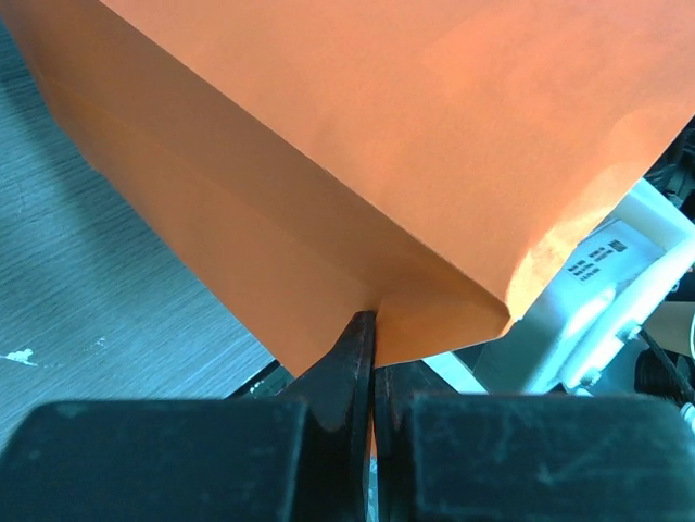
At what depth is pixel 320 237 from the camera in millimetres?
120

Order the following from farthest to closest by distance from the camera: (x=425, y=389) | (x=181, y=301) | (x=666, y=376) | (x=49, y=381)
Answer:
(x=666, y=376), (x=181, y=301), (x=49, y=381), (x=425, y=389)

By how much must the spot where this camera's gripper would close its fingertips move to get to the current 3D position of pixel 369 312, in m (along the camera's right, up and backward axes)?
(-0.002, 0.005, 0.020)

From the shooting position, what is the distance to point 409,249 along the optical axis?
0.318 ft

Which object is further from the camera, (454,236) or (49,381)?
(49,381)

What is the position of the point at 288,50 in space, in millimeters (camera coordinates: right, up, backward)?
(-14, 49, -111)

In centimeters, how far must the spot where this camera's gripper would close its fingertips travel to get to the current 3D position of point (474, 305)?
6.1

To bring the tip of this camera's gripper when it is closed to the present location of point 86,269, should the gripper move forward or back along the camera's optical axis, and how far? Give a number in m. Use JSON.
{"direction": "forward", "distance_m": 0.135}

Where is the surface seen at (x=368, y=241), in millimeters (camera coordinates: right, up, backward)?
(5, 4, -106)

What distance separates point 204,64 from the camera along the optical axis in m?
0.117

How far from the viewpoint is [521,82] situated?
0.099 meters

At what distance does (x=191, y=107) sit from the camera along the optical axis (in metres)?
0.129

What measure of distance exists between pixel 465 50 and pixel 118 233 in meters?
0.253

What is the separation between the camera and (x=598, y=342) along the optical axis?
0.332 ft

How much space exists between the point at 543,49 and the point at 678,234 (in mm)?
51

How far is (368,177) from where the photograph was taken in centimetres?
9.9

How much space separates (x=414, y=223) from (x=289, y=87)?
4.4cm

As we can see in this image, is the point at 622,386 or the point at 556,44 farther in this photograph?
the point at 622,386

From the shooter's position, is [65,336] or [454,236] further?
[65,336]

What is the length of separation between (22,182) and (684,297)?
84.4 centimetres

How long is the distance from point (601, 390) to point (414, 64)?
0.715m

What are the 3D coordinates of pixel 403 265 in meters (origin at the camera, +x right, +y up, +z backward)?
(0.012, -0.001, -0.102)

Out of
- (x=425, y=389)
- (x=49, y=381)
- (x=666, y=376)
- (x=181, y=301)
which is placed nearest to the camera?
(x=425, y=389)

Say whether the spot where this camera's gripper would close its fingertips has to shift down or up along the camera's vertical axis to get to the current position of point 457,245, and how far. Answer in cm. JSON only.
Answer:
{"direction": "up", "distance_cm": 2.2}

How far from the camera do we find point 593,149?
9.2cm

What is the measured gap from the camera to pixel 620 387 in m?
0.706

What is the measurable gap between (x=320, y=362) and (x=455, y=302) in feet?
0.100
